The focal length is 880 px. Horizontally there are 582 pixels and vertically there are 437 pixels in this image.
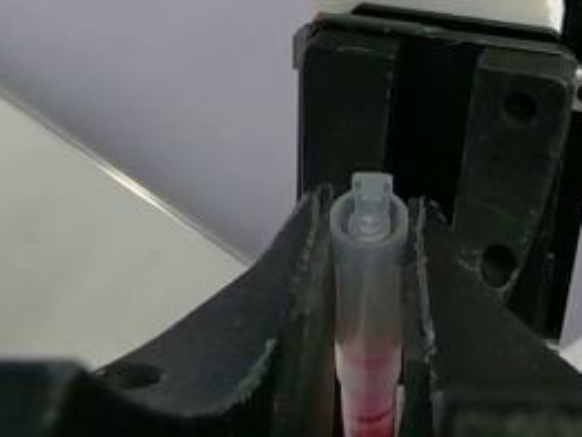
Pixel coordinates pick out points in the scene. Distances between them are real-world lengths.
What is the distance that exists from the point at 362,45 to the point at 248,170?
0.678 m

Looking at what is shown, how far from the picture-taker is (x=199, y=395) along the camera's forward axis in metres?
0.073

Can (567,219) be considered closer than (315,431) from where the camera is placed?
No

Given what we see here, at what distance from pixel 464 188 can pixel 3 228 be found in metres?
0.587

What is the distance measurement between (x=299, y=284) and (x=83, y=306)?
0.617 meters

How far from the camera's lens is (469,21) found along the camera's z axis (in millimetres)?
197

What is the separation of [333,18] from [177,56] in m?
0.644

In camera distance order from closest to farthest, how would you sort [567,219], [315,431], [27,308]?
1. [315,431]
2. [567,219]
3. [27,308]

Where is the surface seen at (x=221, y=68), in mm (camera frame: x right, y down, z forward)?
(-63, -140, 816)

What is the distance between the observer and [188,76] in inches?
32.64

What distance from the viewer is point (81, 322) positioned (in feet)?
2.252

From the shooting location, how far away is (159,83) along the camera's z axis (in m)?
0.838

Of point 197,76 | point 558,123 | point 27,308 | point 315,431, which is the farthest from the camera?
point 197,76

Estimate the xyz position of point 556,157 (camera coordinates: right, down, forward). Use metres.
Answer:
(0.055, -0.013, 0.177)

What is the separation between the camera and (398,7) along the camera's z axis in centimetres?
20.0

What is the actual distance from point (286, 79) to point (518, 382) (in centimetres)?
74.7

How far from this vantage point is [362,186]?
0.133 meters

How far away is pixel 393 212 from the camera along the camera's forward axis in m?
0.132

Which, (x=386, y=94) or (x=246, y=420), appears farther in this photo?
(x=386, y=94)

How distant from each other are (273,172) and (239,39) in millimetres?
136

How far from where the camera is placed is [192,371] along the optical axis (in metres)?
0.079

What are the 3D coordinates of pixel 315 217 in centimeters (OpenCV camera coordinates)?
(0.4, 0.0, 13.3)
